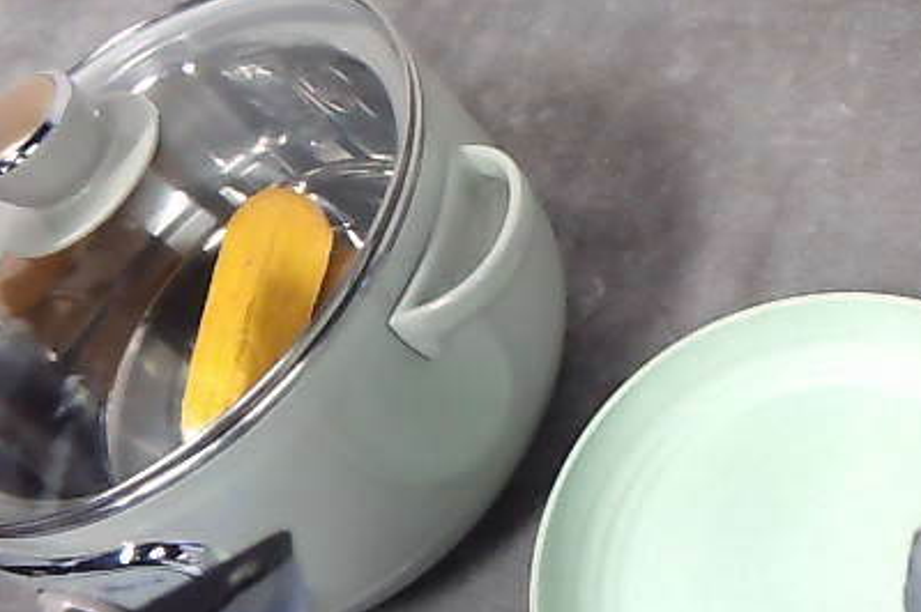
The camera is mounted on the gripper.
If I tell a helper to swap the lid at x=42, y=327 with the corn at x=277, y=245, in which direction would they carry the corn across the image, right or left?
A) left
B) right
A) left

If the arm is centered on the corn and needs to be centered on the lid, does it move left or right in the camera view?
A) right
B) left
B) left

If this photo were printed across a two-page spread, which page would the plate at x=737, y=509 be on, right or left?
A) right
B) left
A) right

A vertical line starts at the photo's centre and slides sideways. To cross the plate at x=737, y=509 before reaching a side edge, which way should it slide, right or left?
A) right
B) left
A) right

